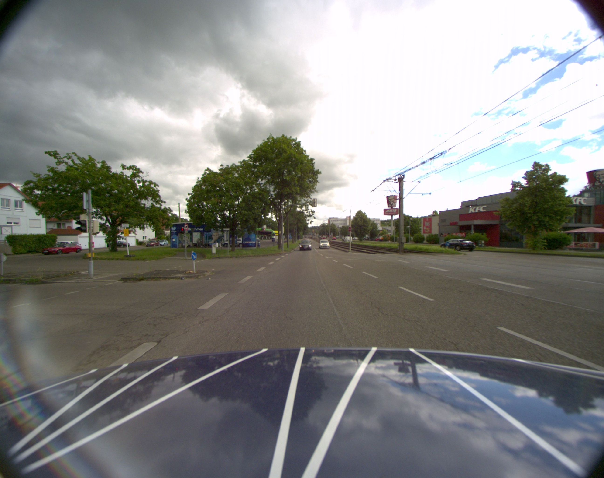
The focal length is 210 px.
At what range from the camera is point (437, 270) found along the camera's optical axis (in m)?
10.2

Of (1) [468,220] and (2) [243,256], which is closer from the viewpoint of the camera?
(2) [243,256]

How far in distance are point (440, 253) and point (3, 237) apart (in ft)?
187

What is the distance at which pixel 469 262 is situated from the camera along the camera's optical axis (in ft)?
42.7

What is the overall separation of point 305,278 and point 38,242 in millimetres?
41246

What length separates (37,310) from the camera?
5.83 metres

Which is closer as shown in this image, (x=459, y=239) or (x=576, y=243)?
(x=576, y=243)

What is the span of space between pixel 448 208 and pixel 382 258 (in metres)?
46.9

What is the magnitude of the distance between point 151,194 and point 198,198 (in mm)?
9794

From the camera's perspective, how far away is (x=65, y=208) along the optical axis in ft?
63.8

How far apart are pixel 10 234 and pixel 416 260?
168 feet

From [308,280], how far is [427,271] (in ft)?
18.7

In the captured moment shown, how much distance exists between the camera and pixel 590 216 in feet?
109

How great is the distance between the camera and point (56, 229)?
4012 centimetres

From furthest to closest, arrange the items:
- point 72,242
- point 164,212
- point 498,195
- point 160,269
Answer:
point 498,195 → point 72,242 → point 164,212 → point 160,269

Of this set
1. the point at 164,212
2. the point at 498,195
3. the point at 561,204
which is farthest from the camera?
the point at 498,195

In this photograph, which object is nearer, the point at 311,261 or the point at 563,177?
the point at 311,261

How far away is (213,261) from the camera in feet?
56.9

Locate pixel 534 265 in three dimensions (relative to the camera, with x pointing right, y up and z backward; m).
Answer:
(12.84, -1.30, -11.75)

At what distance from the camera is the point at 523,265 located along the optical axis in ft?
38.6

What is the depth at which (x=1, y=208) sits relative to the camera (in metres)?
30.3

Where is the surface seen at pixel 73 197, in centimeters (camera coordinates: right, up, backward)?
(-2127, 402, -1965)

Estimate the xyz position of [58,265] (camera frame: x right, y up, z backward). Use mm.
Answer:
(-18332, -1791, -15915)
